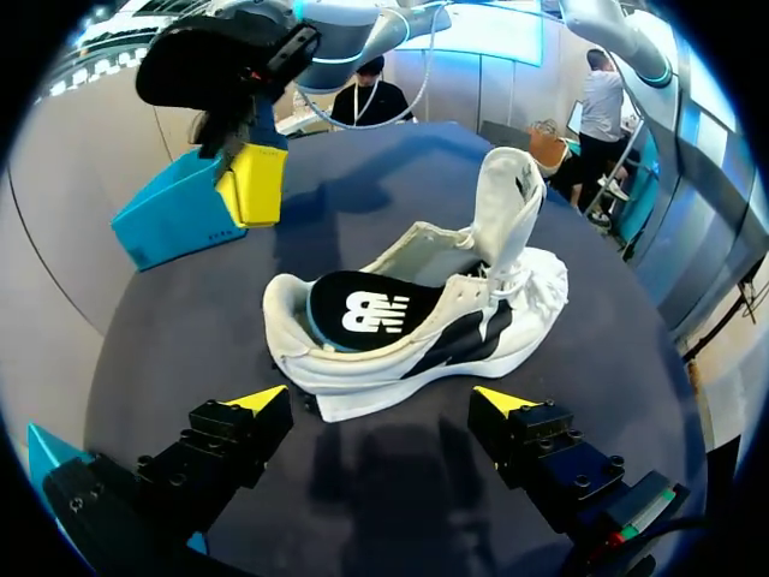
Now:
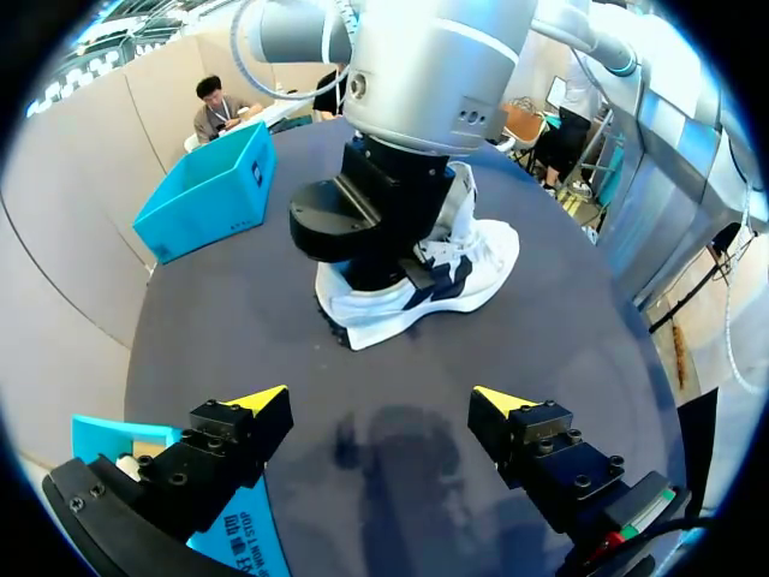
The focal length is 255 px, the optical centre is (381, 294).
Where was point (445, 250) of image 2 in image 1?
[479, 291]
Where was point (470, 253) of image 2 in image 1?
[512, 296]
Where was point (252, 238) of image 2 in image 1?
[232, 252]
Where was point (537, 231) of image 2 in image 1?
[579, 265]
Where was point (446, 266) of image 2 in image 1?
[478, 315]
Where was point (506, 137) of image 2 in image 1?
hidden
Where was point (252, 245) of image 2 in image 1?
[230, 261]
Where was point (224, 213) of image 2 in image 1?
[203, 219]
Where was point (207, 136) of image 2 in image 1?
hidden
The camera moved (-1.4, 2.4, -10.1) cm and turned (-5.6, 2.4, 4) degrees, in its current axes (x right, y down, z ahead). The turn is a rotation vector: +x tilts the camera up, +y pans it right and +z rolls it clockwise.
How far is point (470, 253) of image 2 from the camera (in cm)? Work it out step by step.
In image 1: (512, 296)
Lens distortion: too large to triangulate
Depth ≈ 27.2 cm
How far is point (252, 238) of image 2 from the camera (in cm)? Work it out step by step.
In image 1: (232, 252)
Lens distortion: too large to triangulate
Depth ≈ 44.7 cm
